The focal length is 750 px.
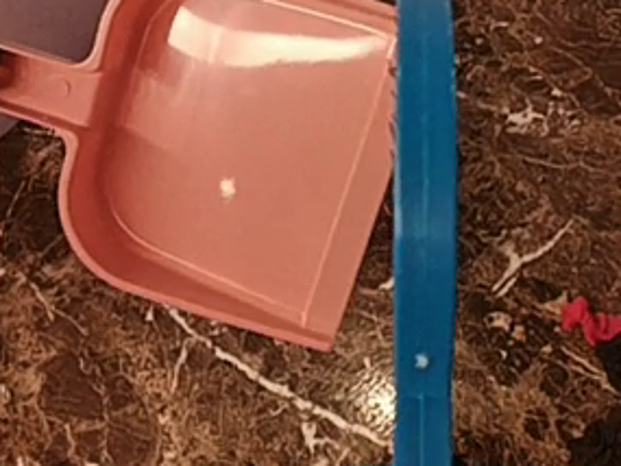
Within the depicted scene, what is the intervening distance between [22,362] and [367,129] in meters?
0.365

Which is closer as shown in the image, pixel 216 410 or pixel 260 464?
pixel 260 464

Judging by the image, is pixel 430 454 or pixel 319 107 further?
pixel 319 107

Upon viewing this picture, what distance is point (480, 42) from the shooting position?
572 millimetres

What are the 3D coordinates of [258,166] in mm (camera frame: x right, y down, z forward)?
(-21, -27, 301)

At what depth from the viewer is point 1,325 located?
55.9cm

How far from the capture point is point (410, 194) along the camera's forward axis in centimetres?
8.8

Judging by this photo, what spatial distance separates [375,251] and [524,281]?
3.95 inches

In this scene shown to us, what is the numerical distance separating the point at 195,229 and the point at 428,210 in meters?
0.234

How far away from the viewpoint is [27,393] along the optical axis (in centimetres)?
51.4

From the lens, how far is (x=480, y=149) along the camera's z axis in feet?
1.675

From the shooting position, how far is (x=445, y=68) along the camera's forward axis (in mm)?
91

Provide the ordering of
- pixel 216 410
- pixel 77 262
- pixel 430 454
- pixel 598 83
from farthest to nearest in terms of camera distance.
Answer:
pixel 77 262, pixel 598 83, pixel 216 410, pixel 430 454

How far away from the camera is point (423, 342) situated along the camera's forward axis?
92 millimetres

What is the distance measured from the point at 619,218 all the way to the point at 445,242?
397 mm

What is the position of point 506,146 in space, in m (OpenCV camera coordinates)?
(0.136, -0.059, 0.504)

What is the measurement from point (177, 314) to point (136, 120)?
0.235 metres

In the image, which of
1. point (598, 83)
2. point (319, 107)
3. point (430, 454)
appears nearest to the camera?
point (430, 454)

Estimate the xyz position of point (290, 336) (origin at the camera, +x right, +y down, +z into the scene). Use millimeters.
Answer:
(-8, 42, 305)

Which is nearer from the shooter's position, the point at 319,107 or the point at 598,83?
the point at 319,107

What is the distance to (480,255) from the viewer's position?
46.3 cm

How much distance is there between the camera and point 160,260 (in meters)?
0.318

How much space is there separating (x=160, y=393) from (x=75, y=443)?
0.071m
